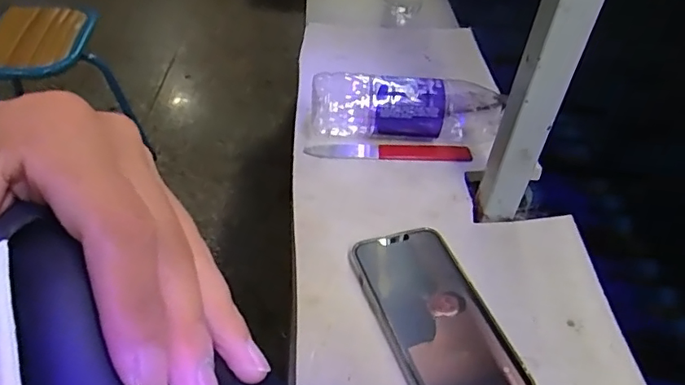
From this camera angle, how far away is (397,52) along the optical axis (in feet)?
2.33

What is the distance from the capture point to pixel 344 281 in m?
0.42

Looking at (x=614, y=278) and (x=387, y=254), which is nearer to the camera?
(x=387, y=254)

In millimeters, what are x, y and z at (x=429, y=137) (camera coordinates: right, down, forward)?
(92, -57, 558)

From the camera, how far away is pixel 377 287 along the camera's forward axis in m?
0.41

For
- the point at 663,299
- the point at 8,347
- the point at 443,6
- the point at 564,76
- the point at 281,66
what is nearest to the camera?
the point at 8,347

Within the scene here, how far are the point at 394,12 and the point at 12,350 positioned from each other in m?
0.79

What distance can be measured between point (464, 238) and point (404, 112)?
0.467 feet

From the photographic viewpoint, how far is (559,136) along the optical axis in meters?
0.74

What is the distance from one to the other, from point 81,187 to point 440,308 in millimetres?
300

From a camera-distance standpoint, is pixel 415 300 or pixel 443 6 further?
pixel 443 6

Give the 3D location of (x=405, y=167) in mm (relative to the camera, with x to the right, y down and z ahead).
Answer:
(63, -25, 531)

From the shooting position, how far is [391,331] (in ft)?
1.26

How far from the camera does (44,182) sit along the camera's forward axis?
6.11 inches

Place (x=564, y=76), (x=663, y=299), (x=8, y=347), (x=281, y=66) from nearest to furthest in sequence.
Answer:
(x=8, y=347), (x=564, y=76), (x=663, y=299), (x=281, y=66)

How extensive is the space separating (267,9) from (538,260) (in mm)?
2273

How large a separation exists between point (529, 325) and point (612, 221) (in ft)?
0.88

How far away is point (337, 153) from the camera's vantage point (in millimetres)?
541

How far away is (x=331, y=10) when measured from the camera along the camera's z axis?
2.623 feet

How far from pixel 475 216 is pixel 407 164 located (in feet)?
0.30

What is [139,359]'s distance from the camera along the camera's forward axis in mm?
145

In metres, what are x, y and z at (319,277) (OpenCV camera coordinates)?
(-0.017, 0.068, 0.422)
